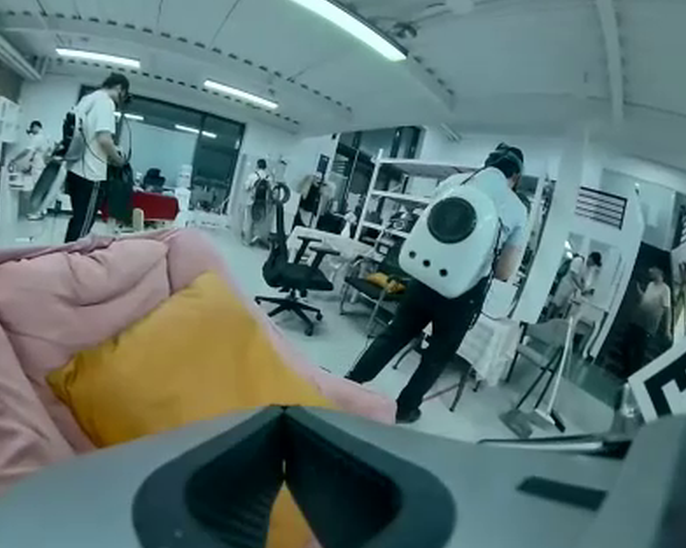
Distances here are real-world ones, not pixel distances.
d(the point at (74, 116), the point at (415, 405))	2.99 m
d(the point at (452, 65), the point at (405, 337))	2.86 m
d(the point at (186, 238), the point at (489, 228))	0.99 m
